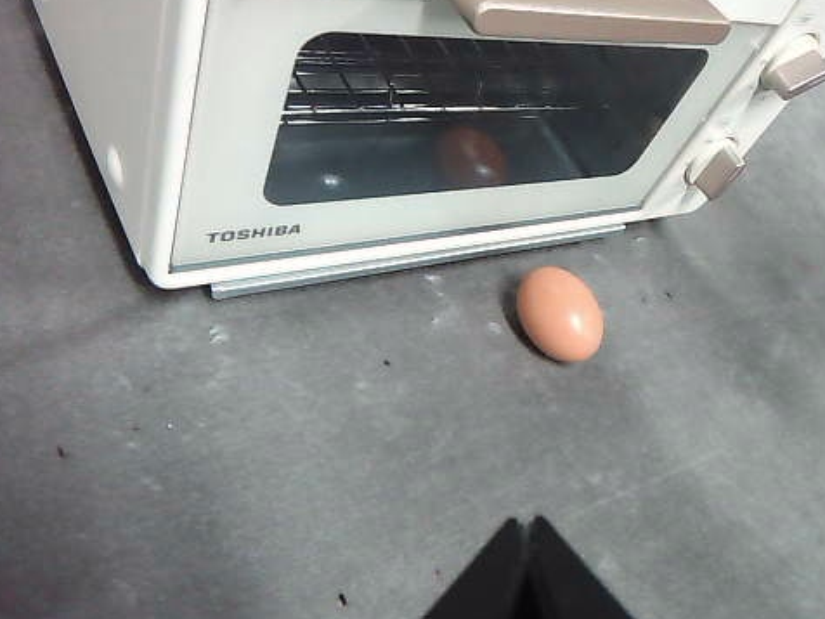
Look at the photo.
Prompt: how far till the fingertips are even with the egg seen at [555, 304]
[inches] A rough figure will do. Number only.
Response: 12

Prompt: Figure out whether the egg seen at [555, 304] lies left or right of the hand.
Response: right

